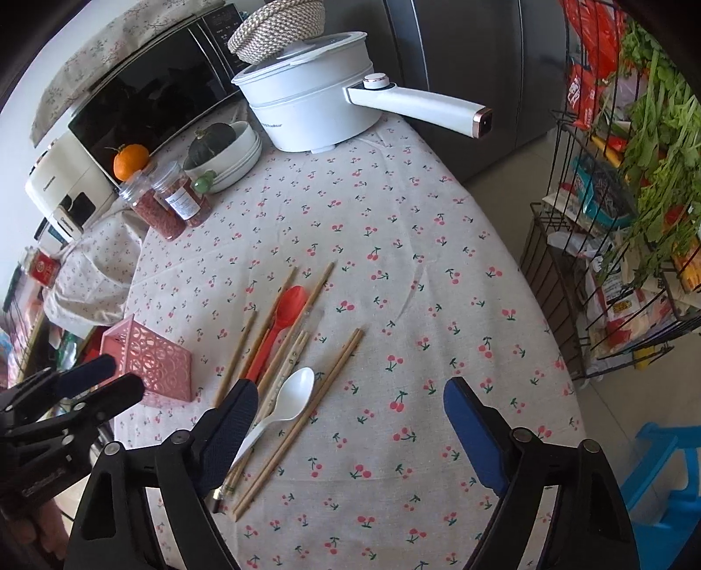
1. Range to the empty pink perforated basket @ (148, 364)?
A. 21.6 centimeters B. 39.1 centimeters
A. 21.6 centimeters
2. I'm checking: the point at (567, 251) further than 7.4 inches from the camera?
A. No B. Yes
B. Yes
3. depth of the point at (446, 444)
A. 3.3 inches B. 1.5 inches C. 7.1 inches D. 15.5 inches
C. 7.1 inches
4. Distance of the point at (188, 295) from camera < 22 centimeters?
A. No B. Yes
A. No
